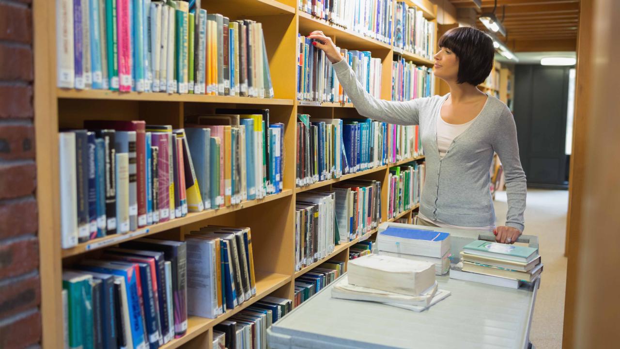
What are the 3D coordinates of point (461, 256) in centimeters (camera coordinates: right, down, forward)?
(55, 30, 198)

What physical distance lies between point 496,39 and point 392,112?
159 inches

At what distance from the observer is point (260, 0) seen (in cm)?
216

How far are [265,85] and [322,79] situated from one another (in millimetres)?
607

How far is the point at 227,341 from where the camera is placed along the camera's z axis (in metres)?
2.18

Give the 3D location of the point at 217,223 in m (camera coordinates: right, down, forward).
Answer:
(-0.43, 0.23, 2.57)

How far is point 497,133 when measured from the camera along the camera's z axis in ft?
7.57

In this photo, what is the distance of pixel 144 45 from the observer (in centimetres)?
159

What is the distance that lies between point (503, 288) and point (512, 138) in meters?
0.78

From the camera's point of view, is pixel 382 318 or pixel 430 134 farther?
pixel 430 134

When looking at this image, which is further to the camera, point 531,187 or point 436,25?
point 531,187

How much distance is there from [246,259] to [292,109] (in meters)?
0.72

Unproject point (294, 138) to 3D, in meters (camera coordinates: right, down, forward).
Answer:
(-0.07, -0.16, 2.49)

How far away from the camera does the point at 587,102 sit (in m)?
2.31

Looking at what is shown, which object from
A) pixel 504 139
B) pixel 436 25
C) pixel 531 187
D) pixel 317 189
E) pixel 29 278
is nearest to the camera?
pixel 29 278

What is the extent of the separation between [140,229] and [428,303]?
0.87 meters

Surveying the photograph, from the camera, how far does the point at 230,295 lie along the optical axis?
2.07 m

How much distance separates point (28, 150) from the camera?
1.28 metres

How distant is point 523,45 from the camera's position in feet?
33.8

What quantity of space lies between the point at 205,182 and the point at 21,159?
70cm

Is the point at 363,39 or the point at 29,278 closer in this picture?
the point at 29,278

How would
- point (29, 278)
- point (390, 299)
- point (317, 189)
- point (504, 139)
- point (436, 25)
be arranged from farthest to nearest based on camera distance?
point (436, 25)
point (317, 189)
point (504, 139)
point (390, 299)
point (29, 278)

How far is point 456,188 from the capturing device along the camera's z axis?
2398 millimetres
